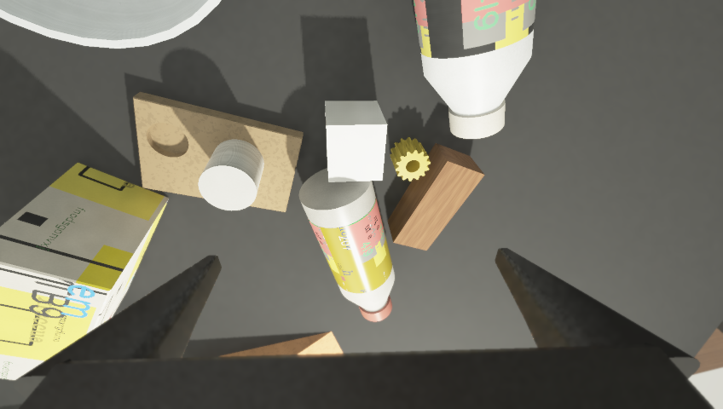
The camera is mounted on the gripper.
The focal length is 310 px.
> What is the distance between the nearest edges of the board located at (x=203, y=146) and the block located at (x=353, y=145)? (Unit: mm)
15 millimeters
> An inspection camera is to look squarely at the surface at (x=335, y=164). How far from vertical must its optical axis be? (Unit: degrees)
0 deg
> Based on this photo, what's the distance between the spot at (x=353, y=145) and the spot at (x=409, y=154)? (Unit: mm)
45 millimeters
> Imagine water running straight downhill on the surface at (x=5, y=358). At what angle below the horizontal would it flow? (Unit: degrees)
0 deg
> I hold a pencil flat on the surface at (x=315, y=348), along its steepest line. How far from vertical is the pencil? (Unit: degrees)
66 deg
